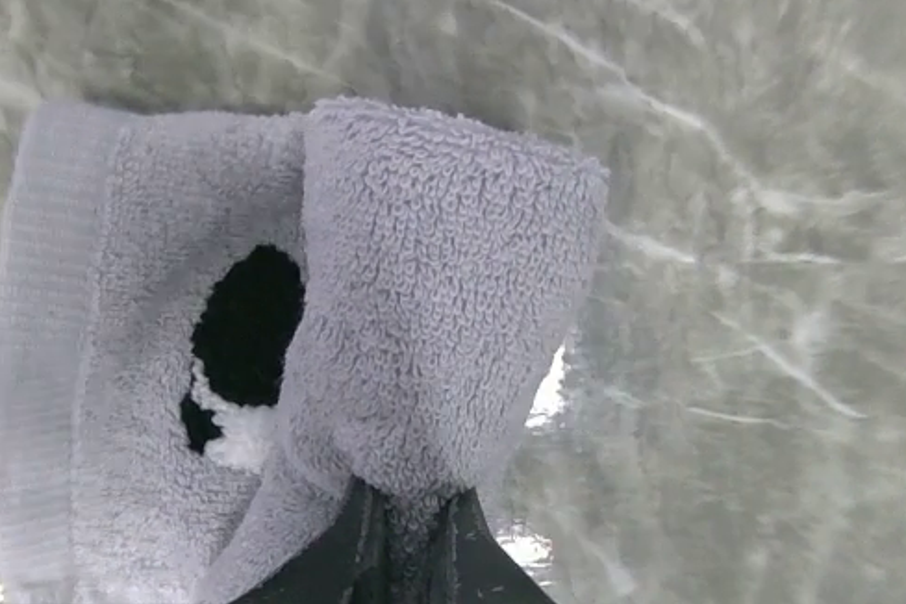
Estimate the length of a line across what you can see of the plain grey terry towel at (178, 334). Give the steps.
Physical size ≈ 10.5 cm
Endpoints: (0, 269), (508, 456)
Size in the image = √((508 − 0)² + (456 − 269)²) = 541 px
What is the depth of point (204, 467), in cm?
15.9
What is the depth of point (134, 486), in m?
0.158
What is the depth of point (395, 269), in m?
0.119
